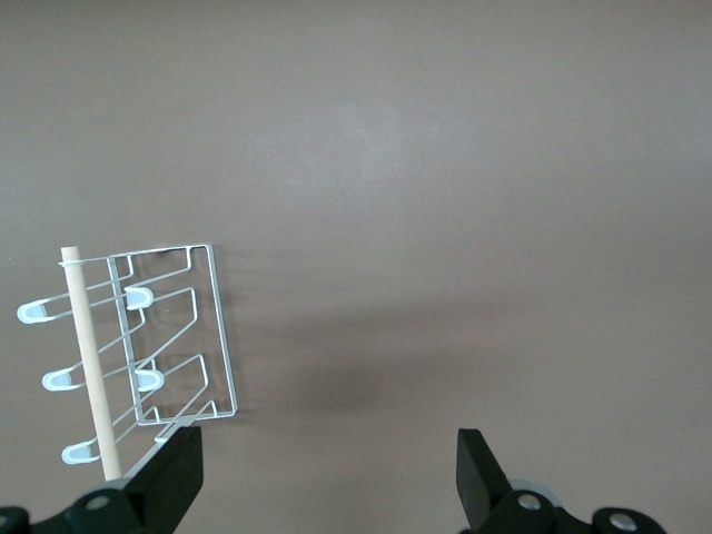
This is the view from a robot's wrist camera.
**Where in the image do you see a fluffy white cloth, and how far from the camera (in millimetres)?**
I can't spot any fluffy white cloth.

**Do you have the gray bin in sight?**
no

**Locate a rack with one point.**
168,346

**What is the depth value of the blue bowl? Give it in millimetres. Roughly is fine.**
I can't find the blue bowl in this picture.

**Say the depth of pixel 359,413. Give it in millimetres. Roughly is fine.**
The depth is 568mm.

